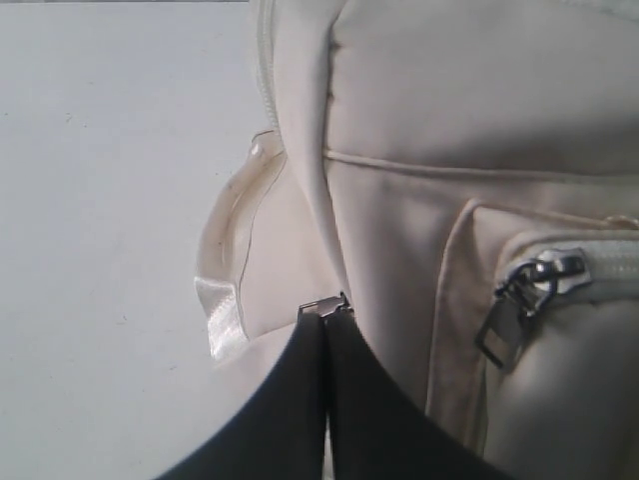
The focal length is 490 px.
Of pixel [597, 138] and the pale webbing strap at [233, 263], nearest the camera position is pixel [597, 138].
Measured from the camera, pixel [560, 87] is 0.112 meters away.
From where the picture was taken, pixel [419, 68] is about 0.118 meters away.
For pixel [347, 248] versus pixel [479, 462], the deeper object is pixel [347, 248].
